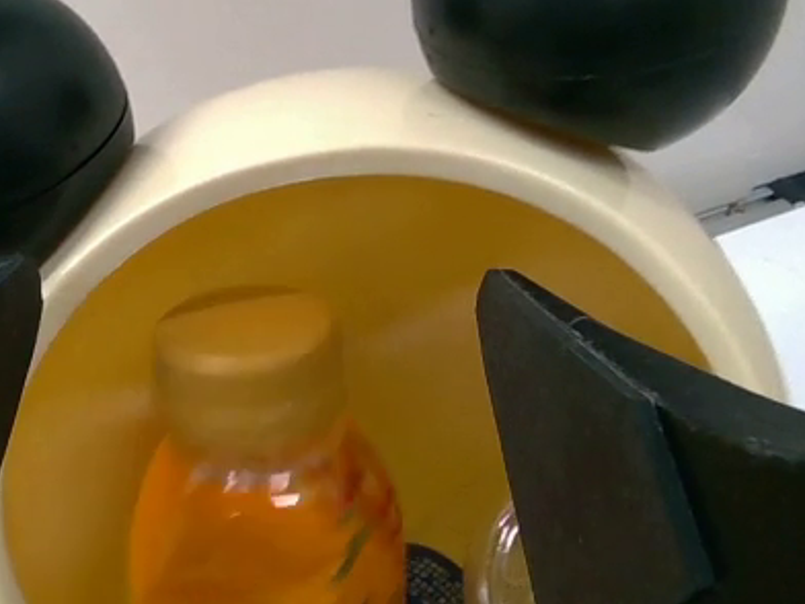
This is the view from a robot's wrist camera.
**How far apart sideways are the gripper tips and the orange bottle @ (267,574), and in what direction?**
right by 0.002m

